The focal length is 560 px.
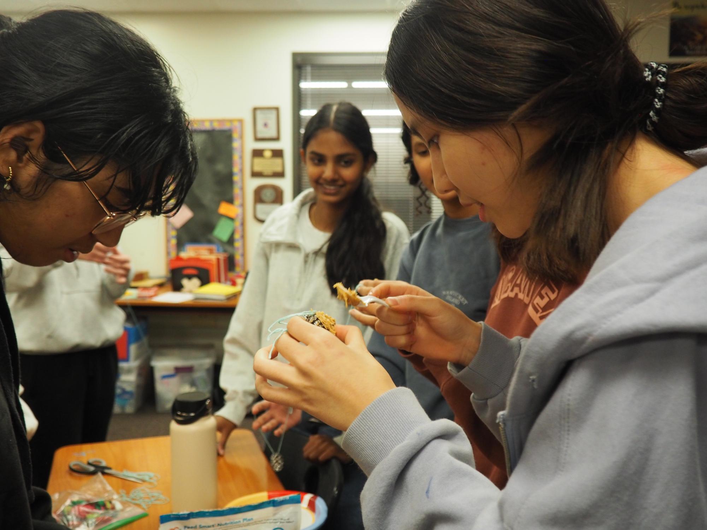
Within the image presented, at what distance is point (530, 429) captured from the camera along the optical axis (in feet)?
2.32

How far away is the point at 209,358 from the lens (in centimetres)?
461

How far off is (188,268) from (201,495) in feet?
11.1

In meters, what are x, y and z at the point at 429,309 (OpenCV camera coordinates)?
(0.16, 0.10, 1.21)

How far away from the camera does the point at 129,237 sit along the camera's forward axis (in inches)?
194

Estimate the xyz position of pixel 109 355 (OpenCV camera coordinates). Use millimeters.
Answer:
(-1217, 450, 2795)

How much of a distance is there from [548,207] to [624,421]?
1.06 feet

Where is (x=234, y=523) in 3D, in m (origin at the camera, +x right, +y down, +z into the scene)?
(-0.24, 0.51, 1.12)

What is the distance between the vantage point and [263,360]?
0.94 metres

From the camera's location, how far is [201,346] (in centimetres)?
489

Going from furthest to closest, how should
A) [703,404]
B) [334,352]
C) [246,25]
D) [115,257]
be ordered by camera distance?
1. [246,25]
2. [115,257]
3. [334,352]
4. [703,404]

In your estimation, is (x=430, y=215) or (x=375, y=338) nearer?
(x=375, y=338)

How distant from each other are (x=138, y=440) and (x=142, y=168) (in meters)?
1.15

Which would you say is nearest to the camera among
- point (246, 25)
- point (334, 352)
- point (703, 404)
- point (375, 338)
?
point (703, 404)

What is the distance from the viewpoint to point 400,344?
4.07ft

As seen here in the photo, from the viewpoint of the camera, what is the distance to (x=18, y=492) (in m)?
0.90

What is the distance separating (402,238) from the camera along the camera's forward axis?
2318 mm

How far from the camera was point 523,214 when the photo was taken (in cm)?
89

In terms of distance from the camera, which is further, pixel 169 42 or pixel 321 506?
pixel 169 42

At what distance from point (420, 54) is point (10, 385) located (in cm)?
92

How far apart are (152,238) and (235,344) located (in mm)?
3086

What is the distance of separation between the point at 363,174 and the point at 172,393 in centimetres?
302

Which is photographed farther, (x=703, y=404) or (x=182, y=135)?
(x=182, y=135)
